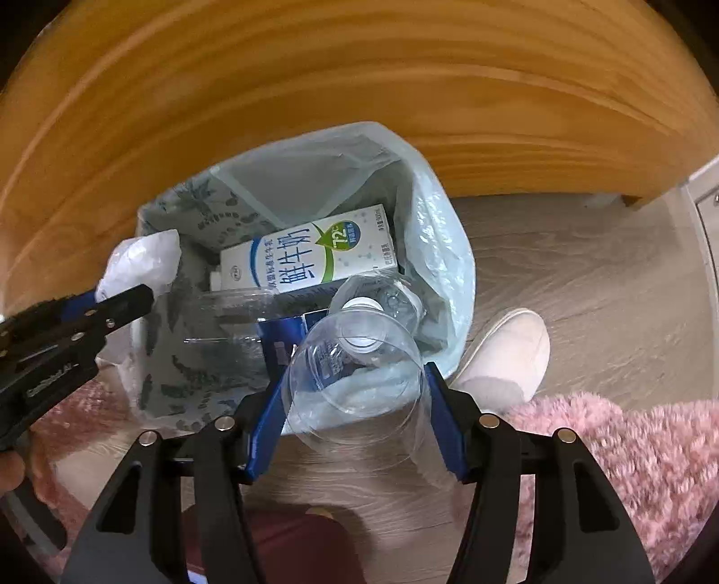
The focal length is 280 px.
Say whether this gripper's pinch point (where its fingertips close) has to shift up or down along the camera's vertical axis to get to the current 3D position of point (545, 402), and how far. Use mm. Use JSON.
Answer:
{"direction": "down", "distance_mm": 44}

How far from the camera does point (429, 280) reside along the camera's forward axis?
170 mm

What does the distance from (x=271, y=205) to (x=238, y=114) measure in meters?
0.106

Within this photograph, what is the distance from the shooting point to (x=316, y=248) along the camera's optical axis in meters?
0.274

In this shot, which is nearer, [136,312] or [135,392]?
[136,312]

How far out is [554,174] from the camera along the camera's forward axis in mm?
255

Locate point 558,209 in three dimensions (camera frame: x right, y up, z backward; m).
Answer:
(0.346, 0.153, -0.367)

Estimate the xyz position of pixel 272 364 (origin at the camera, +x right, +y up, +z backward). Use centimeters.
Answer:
(-7.4, -5.7, -22.8)

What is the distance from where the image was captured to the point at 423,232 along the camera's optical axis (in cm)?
16.9

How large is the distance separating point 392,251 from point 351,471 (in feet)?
0.974

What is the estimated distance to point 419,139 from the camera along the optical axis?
0.645 feet

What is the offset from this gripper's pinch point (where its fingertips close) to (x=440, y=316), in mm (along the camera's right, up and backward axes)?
(52, 25, -43)

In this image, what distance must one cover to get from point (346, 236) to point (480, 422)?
0.226 m

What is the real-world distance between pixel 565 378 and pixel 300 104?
1.537 feet

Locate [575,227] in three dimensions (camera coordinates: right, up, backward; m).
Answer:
(0.379, 0.123, -0.361)

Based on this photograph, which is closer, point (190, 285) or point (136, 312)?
point (136, 312)

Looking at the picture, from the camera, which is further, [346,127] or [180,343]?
[180,343]

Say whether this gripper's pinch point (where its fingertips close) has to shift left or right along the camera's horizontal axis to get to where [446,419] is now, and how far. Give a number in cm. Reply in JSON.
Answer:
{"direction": "right", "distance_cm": 2.9}

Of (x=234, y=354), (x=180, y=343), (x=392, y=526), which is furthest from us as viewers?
(x=392, y=526)

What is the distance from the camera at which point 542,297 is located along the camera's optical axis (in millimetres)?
347

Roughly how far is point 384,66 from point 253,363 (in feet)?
0.943

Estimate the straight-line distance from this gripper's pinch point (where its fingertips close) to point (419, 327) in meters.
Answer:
0.079

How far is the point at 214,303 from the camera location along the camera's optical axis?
0.920ft

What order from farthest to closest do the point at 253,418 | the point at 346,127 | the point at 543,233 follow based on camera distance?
the point at 543,233
the point at 346,127
the point at 253,418

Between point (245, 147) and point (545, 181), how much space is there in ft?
1.129

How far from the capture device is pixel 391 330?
0.146 m

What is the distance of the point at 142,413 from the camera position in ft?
0.564
